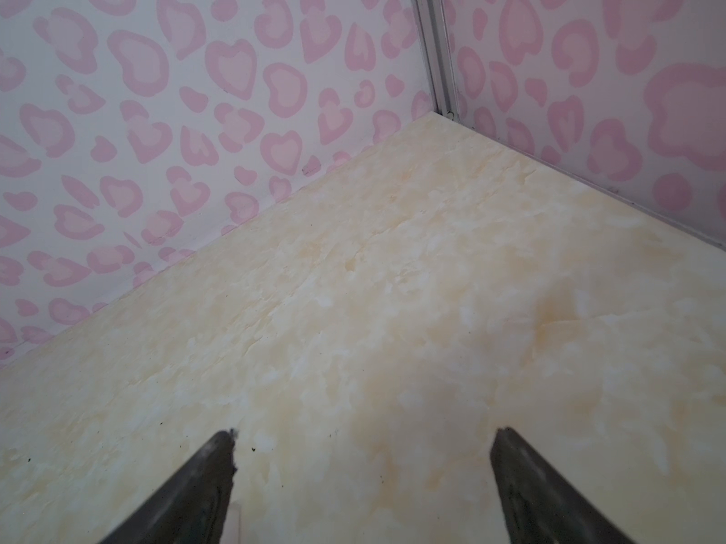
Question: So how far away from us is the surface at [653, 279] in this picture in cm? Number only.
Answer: 22.1

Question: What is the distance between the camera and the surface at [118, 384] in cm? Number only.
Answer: 38.5

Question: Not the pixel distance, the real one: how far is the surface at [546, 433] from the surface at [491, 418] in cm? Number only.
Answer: 3.1

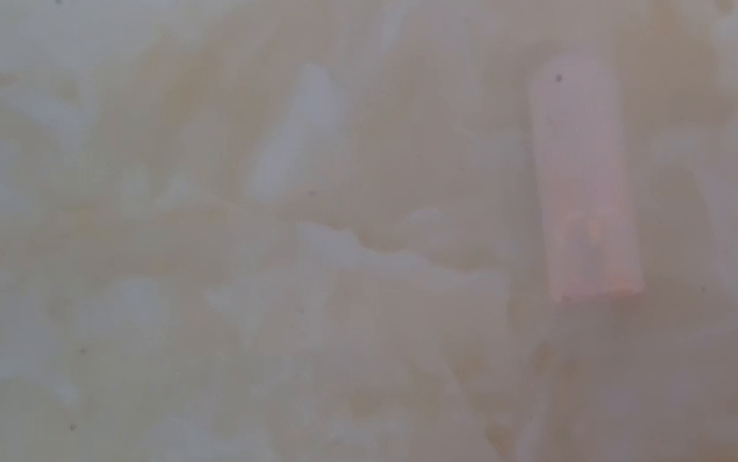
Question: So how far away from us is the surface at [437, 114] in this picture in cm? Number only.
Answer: 10.9

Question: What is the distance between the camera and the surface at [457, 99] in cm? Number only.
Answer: 10.9

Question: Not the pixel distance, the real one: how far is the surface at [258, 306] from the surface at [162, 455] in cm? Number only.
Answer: 2.8

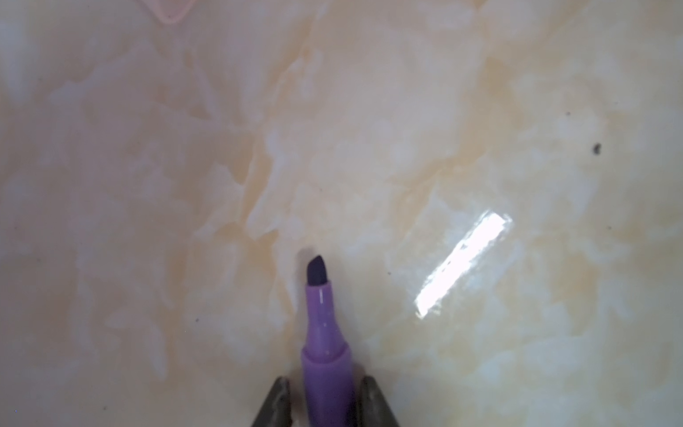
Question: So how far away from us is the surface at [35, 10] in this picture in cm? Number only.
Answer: 8.4

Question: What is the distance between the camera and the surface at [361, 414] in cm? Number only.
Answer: 8.4

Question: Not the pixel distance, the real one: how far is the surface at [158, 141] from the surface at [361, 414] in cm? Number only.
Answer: 9.7

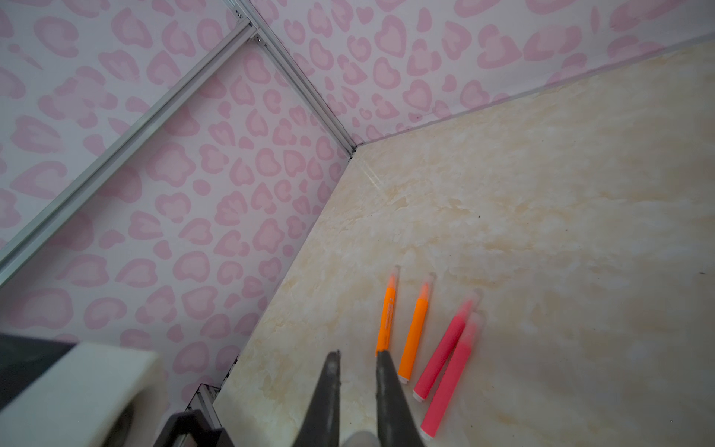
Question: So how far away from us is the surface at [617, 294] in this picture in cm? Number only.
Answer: 23.4

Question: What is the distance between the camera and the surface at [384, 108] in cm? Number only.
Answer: 66.7

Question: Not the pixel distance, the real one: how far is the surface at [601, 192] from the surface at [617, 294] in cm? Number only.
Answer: 11.8

